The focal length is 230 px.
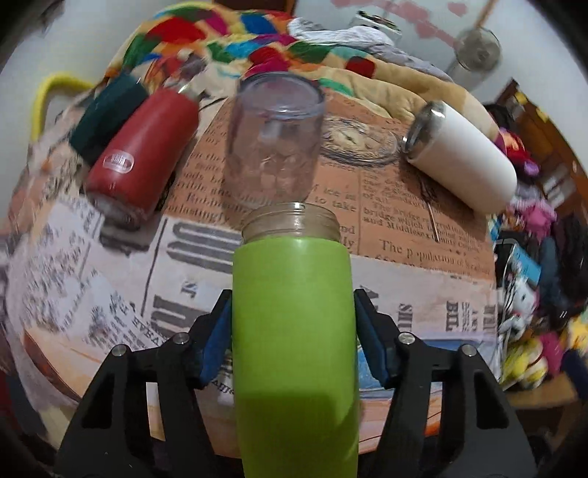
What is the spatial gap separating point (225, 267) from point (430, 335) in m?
0.175

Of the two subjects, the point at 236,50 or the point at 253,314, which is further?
the point at 236,50

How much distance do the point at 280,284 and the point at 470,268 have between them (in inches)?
8.62

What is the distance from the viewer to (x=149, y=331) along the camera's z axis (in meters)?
0.120

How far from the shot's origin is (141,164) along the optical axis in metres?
0.116

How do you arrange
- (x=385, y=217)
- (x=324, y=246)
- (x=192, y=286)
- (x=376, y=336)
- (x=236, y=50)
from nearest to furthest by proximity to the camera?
(x=376, y=336), (x=324, y=246), (x=192, y=286), (x=385, y=217), (x=236, y=50)

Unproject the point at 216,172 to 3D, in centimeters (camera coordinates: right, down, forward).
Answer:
(-6.5, -5.5, 17.7)

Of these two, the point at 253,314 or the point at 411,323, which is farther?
the point at 411,323

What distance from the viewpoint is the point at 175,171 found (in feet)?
0.554

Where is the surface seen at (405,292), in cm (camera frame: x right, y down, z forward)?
(9.1, 4.5, 16.4)

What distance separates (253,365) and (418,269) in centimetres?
15.8

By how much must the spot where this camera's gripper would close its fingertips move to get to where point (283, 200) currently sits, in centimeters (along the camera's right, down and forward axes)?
(-0.7, -6.2, 3.8)

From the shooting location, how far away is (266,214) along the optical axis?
4.31 inches

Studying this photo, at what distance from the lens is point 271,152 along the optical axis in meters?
0.124

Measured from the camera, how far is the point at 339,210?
0.599ft

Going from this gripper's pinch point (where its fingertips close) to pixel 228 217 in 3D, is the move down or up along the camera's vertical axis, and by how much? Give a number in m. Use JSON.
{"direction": "up", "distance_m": 0.049}

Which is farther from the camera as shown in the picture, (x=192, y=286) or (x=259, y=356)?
(x=192, y=286)

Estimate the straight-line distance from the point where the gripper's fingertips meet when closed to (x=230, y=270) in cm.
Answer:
4.8

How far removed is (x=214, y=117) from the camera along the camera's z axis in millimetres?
202

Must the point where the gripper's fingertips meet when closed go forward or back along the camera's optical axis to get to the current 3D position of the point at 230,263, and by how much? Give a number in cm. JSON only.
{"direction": "forward", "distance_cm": 2.0}

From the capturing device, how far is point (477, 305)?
173 mm

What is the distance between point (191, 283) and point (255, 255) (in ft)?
0.233

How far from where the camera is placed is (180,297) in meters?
0.134

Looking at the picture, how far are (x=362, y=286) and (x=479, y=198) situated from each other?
17.3cm

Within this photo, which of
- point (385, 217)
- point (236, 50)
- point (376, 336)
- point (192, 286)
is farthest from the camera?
point (236, 50)

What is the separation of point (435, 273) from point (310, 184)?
0.139m

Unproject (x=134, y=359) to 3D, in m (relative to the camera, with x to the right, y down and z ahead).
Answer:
(-0.061, 0.047, 0.061)
